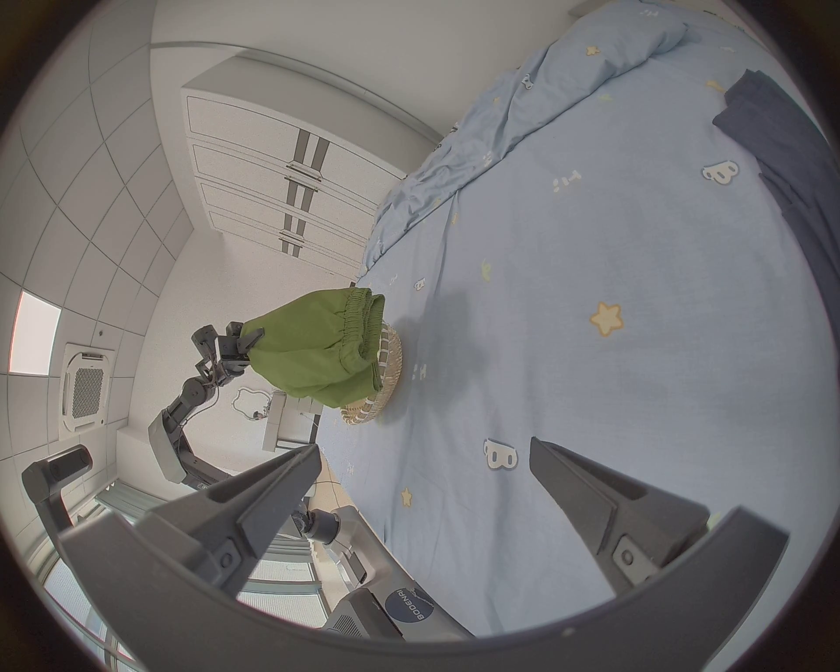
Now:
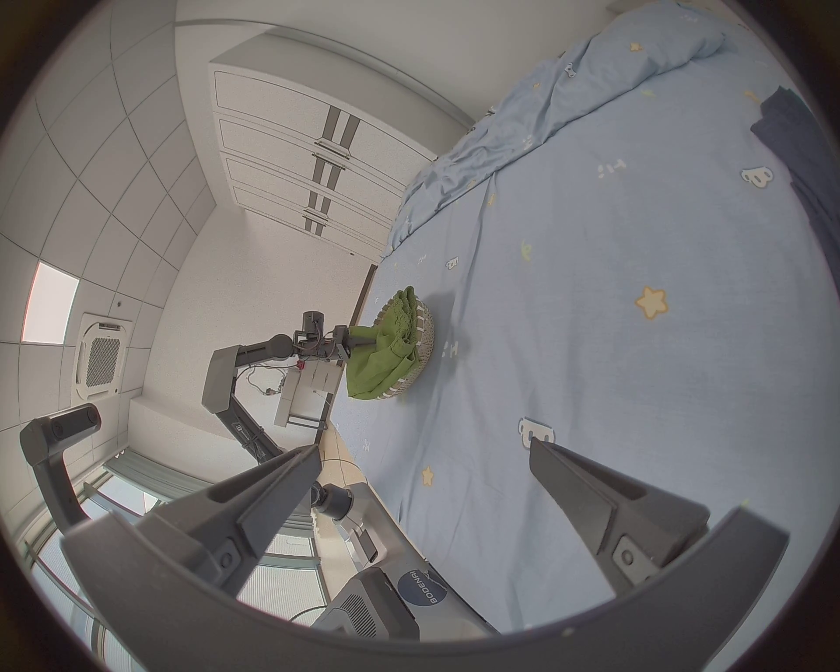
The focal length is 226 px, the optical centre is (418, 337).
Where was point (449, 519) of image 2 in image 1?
[428, 538]
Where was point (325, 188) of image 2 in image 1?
[299, 210]
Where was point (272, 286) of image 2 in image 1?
[252, 310]
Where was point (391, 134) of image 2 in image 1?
[360, 155]
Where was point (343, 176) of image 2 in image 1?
[316, 197]
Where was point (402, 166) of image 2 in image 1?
[373, 185]
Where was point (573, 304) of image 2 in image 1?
[530, 324]
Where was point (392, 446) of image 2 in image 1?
[373, 468]
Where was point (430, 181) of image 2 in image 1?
[398, 201]
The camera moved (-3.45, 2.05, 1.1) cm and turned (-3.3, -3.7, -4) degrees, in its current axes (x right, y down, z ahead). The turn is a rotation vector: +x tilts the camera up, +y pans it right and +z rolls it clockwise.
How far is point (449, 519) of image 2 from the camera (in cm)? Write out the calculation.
In image 1: (428, 538)
Lens distortion: too large to triangulate
Estimated depth: about 29.2 cm
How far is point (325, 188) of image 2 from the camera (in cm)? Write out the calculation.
In image 1: (299, 210)
Lens distortion: too large to triangulate
Estimated depth: about 145.5 cm
